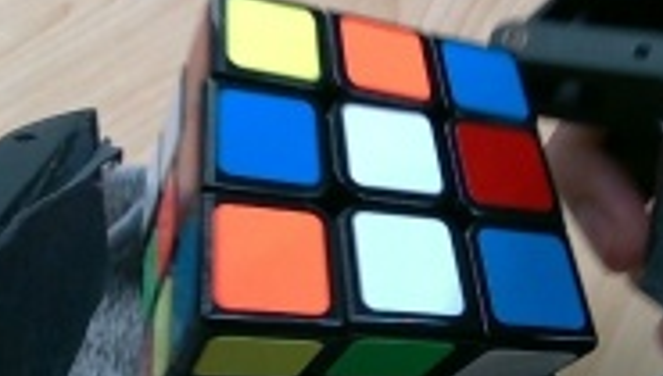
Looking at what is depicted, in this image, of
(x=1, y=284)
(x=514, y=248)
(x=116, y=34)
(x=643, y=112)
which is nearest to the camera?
(x=1, y=284)

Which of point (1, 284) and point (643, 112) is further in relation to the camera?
point (643, 112)

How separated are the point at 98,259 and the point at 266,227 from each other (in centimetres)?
2.4

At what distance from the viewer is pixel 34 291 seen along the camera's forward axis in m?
0.079

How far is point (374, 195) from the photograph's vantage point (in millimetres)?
118

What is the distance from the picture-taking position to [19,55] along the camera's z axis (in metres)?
0.323

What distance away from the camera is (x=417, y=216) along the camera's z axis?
0.118m

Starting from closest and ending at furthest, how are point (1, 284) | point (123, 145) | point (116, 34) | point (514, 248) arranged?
point (1, 284), point (514, 248), point (123, 145), point (116, 34)

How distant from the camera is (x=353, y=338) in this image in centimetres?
10.6

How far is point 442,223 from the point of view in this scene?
119mm

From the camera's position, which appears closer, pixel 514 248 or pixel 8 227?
pixel 8 227

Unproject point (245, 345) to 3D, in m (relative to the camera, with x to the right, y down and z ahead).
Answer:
(-0.011, 0.021, 0.103)

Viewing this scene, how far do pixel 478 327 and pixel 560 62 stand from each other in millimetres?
61

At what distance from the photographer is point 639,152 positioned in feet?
0.524

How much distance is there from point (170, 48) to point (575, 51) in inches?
9.21

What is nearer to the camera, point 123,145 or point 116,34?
point 123,145

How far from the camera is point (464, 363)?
0.117 metres

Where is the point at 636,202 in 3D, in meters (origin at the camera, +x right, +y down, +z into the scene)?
(0.062, 0.003, 0.162)

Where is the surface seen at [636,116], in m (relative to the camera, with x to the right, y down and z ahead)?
(0.058, -0.014, 0.150)

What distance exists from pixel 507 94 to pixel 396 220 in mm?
39

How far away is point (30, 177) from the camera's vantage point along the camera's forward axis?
0.081 metres

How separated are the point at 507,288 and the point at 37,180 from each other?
0.224 ft
